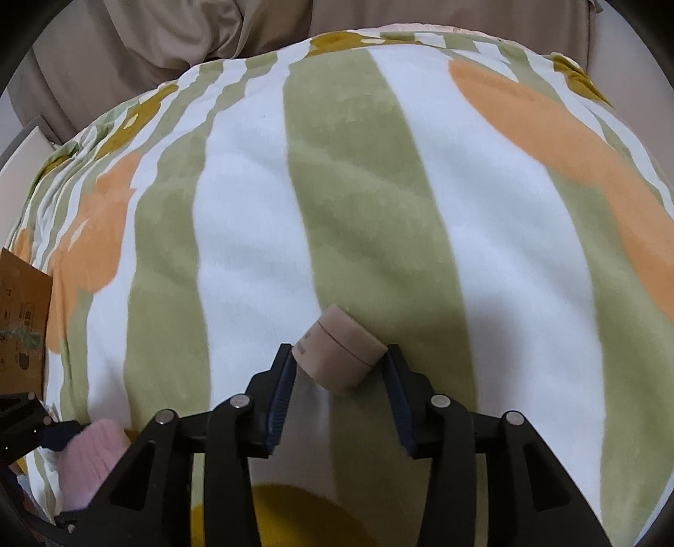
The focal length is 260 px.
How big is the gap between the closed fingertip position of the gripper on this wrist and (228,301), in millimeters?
67

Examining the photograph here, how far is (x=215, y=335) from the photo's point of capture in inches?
5.04

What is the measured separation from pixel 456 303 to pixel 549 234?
0.185ft

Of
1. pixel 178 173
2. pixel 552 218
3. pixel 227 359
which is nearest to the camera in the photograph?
pixel 552 218

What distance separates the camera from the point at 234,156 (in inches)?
5.76

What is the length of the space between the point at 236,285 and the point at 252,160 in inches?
3.07

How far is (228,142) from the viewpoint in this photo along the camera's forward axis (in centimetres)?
15.3

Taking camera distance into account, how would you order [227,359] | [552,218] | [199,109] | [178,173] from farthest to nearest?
[199,109], [178,173], [227,359], [552,218]

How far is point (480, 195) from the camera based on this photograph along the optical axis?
0.10 m

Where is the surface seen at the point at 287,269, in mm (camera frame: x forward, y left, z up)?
(128, 25, 9)

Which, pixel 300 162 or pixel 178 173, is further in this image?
pixel 178 173

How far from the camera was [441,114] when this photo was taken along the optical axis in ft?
0.36

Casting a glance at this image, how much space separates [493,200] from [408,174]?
4.3cm

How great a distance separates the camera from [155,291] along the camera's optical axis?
14.1 cm

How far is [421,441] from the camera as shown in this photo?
0.201ft

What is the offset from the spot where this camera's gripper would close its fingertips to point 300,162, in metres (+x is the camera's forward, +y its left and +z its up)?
(0.003, 0.022, 0.106)

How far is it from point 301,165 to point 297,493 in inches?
6.54

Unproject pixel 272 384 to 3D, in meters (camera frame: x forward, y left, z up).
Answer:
(0.085, 0.023, -0.034)

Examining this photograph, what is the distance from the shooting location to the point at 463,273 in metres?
0.10

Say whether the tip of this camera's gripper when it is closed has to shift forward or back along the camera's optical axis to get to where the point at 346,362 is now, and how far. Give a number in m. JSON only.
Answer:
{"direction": "back", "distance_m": 0.033}

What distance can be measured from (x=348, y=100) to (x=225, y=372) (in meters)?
0.17

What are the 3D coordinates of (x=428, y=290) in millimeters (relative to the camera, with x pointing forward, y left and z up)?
(108, -39, -1)

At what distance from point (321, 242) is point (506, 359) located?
4.00 inches

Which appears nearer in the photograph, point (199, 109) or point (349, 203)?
point (349, 203)

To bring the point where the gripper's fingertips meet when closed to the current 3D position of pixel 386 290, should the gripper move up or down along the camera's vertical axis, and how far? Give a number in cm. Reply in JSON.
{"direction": "up", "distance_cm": 3.5}

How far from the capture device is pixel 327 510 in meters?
0.08

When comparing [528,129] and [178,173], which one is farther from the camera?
[178,173]
